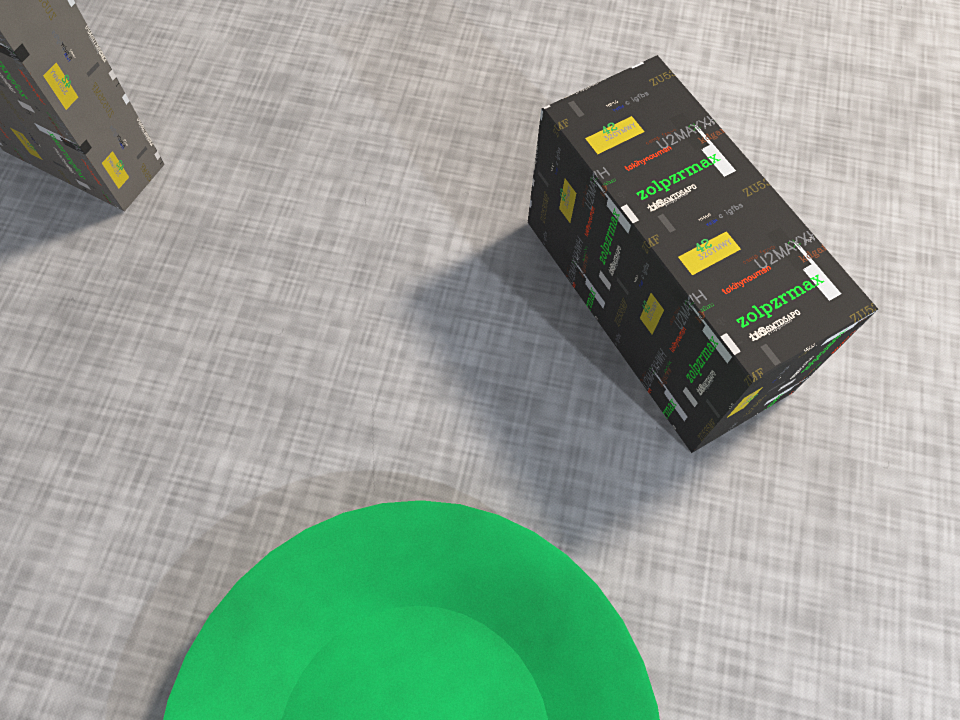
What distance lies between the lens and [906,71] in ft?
1.646

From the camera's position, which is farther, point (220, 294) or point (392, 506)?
point (220, 294)

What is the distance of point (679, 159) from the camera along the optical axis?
35.5 centimetres

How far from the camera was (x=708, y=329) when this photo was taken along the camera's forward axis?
32.5cm

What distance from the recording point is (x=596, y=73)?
498 mm

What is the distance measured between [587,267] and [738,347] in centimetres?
10.8

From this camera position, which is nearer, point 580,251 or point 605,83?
point 605,83

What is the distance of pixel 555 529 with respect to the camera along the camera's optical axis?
38.4 cm

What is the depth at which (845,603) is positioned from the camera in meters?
0.372

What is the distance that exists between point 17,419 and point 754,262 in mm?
359

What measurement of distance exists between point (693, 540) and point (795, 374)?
92mm

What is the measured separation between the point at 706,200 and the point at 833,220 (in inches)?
5.94

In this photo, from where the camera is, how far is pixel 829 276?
1.091 feet

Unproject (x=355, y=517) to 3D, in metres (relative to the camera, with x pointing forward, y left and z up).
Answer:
(0.363, 0.056, -0.071)

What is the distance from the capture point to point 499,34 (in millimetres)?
509

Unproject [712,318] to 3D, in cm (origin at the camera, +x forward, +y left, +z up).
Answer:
(32.4, -9.4, 1.7)
